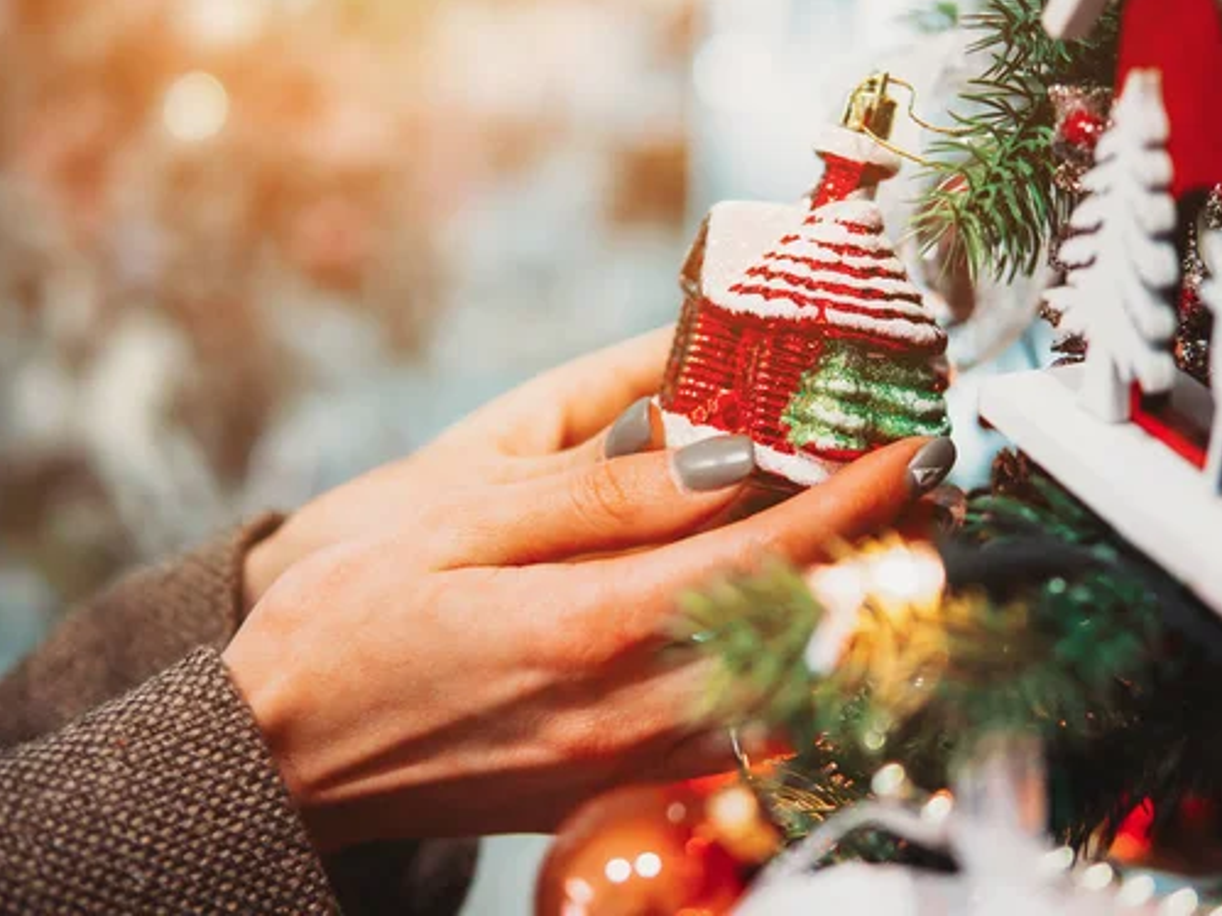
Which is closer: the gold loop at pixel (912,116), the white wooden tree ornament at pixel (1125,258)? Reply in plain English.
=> Depth-wise, of the gold loop at pixel (912,116) and the white wooden tree ornament at pixel (1125,258), the nearer is the white wooden tree ornament.
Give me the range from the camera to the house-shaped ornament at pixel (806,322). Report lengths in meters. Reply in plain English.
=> The house-shaped ornament at pixel (806,322) lies at roughly 0.354 m from the camera.
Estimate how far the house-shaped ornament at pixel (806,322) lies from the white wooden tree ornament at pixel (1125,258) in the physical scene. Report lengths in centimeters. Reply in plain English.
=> The actual distance between the white wooden tree ornament at pixel (1125,258) and the house-shaped ornament at pixel (806,322) is close to 7.3 cm.
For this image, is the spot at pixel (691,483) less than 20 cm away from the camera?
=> Nope
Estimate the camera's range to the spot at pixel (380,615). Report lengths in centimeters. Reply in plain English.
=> From the viewpoint of this photo, the spot at pixel (380,615) is 38.4 cm away.
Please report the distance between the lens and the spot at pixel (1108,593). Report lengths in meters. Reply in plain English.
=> From the viewpoint of this photo, the spot at pixel (1108,593) is 0.318 m away.
